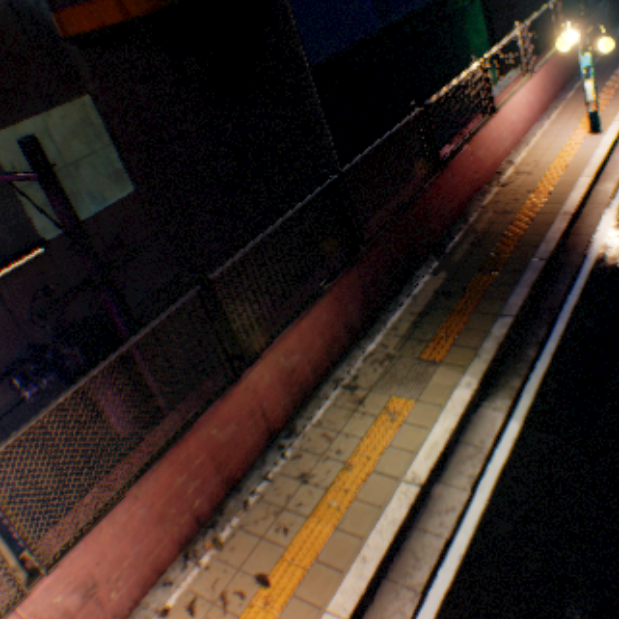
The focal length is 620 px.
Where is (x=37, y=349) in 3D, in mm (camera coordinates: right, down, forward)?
(-4495, 551, 11306)

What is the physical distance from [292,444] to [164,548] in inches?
65.4

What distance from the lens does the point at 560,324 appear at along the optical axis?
7902 millimetres

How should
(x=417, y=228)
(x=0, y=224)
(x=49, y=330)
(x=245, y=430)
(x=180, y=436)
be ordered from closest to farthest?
(x=180, y=436)
(x=245, y=430)
(x=417, y=228)
(x=0, y=224)
(x=49, y=330)

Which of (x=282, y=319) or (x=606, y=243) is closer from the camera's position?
(x=282, y=319)

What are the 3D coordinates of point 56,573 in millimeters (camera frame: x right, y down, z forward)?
(-2022, 2088, 5846)

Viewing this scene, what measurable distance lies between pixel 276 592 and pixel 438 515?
1.63m

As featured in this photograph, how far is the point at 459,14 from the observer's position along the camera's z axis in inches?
1441

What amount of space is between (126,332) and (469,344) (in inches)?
174

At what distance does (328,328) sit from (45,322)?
11485 mm

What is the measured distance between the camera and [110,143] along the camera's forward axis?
1780 cm

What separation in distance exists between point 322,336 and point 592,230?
4.77 meters

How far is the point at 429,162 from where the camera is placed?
1000cm

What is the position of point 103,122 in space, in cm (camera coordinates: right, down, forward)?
(-574, -536, 1751)

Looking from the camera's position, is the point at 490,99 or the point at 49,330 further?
the point at 49,330

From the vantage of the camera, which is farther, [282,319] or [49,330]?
[49,330]

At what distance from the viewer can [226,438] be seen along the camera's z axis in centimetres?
710

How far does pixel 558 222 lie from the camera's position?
31.2 feet

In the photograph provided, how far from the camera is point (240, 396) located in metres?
7.17

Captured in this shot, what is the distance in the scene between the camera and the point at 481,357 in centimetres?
762

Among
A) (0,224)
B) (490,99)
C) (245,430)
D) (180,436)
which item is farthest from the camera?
(0,224)

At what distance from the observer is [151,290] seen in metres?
19.6

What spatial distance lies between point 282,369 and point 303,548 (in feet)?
6.59
